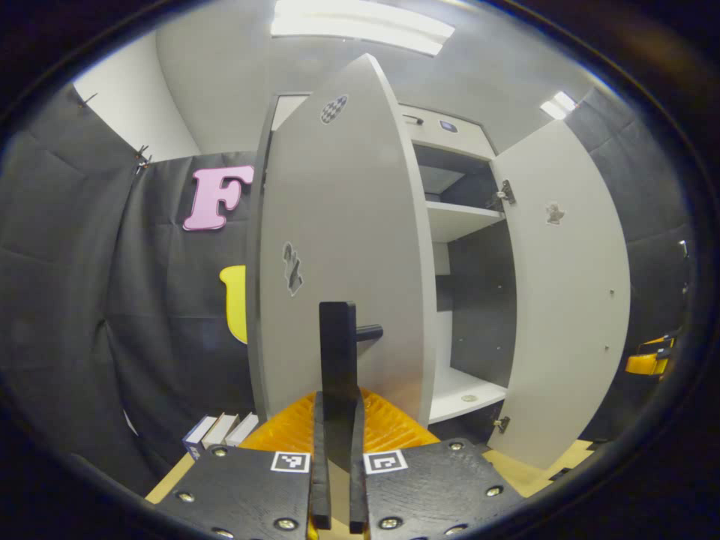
Need the farther of the spot at (410, 380) and the grey shoe cabinet at (448, 127) from the camera. Answer in JSON.
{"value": "grey shoe cabinet at (448, 127)"}
What is the depth value of the spot at (193, 316), in mm? Answer in JSON.
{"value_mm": 462}
closer to camera: the spot at (312, 285) or the spot at (420, 407)? Answer in JSON.
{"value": "spot at (420, 407)"}
distance camera the spot at (310, 283)
Answer in mm. Answer in JSON.
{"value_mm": 190}
